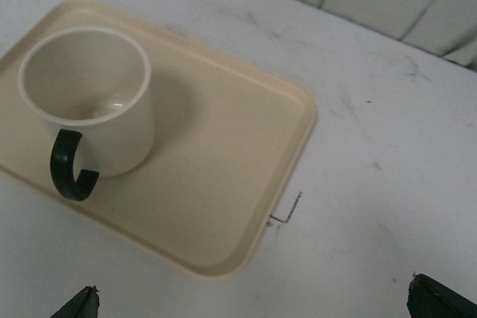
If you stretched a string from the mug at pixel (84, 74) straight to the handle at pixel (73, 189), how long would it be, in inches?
roughly 4.2 inches
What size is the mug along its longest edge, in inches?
roughly 4.6 inches
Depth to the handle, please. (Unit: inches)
roughly 11.1 inches
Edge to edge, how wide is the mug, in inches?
roughly 3.0 inches
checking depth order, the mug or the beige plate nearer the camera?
the mug
